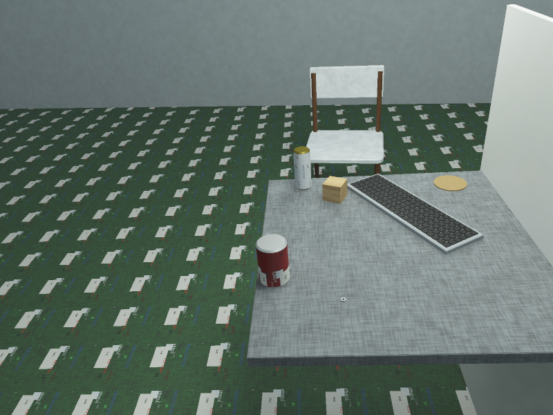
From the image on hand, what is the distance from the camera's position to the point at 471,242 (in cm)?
120.5

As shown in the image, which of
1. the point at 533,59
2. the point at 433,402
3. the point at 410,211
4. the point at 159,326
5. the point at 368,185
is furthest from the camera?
the point at 159,326

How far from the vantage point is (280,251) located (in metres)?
1.069

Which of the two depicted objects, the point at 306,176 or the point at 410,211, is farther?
the point at 306,176

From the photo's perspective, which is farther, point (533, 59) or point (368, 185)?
point (368, 185)

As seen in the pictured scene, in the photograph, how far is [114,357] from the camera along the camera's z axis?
6.740ft

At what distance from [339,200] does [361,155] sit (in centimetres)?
119.0

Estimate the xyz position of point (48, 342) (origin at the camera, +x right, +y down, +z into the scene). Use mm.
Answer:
(-1055, 621, 2164)

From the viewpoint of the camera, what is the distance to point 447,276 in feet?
3.639

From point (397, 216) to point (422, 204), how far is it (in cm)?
10.2

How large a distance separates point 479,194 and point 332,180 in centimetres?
44.4

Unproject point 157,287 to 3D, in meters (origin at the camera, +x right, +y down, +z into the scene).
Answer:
(-0.618, 0.416, 2.443)

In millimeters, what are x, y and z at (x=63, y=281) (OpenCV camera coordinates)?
(-1153, 403, 2543)

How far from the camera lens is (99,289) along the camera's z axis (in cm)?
246.5

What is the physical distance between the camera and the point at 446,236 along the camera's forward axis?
1.216 meters

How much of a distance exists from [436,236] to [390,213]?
0.160 metres

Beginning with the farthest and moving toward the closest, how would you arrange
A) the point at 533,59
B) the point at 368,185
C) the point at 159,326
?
1. the point at 159,326
2. the point at 368,185
3. the point at 533,59

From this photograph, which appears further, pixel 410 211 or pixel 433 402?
pixel 433 402

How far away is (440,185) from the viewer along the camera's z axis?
1.473 metres

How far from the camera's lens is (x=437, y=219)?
128.8 centimetres

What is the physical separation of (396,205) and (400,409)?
0.841 m

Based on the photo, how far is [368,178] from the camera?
1525mm

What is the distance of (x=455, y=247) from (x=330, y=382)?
3.041 ft
